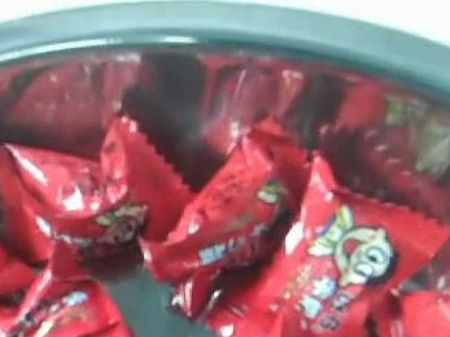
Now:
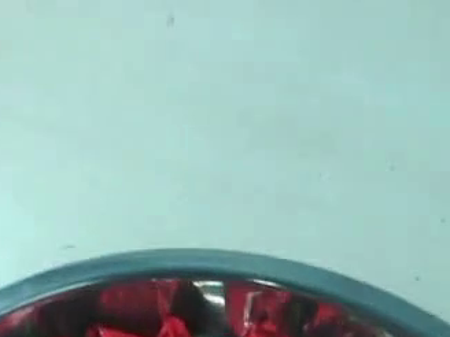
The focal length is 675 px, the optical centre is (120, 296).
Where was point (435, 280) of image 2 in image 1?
out of view
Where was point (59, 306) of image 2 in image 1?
out of view
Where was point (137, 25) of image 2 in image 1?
out of view
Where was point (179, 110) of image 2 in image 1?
out of view
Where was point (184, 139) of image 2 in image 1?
out of view
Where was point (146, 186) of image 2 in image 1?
out of view
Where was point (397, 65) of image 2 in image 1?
out of view
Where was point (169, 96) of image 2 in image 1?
out of view
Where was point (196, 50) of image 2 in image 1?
out of view
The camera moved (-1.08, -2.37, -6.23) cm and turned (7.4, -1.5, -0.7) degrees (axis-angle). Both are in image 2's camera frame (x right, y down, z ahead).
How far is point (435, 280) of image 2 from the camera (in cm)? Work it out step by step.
Match in image 1: out of view, so can't triangulate
Depth: about 20.9 cm
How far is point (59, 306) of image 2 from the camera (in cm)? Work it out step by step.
Match in image 1: out of view, so can't triangulate
Depth: about 19.5 cm
